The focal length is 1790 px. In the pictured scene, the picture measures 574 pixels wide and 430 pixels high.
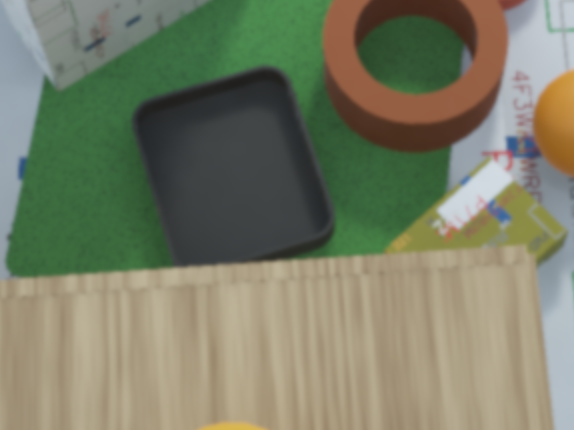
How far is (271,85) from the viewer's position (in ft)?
3.70

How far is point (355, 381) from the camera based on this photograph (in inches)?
29.92

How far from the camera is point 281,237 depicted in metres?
1.09

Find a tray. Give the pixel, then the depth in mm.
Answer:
(235,171), 1110 mm

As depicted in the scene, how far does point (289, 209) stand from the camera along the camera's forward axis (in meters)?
1.10

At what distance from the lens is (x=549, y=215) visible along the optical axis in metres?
1.07

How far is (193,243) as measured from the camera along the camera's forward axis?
1095 mm

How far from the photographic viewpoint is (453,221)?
1067 mm

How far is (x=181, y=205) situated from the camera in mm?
1103
